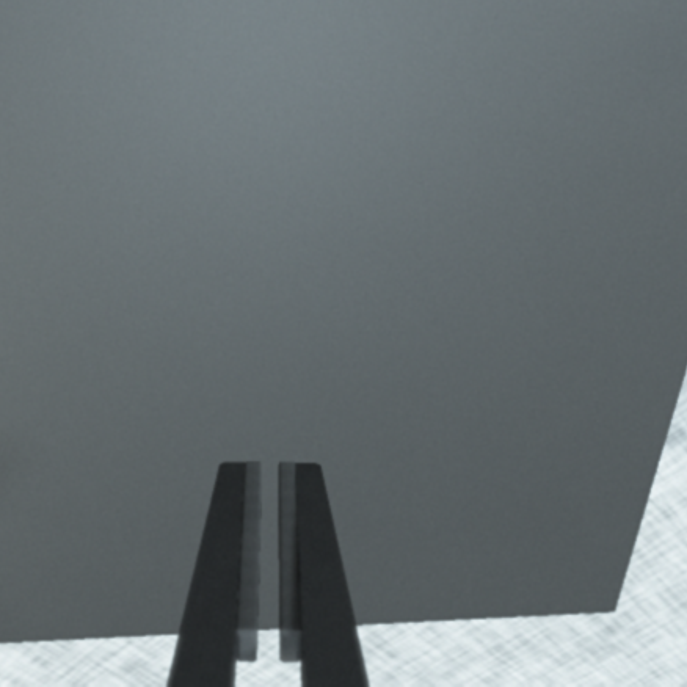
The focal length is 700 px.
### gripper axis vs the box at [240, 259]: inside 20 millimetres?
Yes.

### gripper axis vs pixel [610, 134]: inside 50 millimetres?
No.

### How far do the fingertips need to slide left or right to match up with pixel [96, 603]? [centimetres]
Left 5.4 centimetres.

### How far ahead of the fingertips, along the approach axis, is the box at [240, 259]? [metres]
Approx. 0.069 metres.

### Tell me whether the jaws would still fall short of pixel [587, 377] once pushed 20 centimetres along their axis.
No.

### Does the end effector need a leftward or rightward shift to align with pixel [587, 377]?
Right.

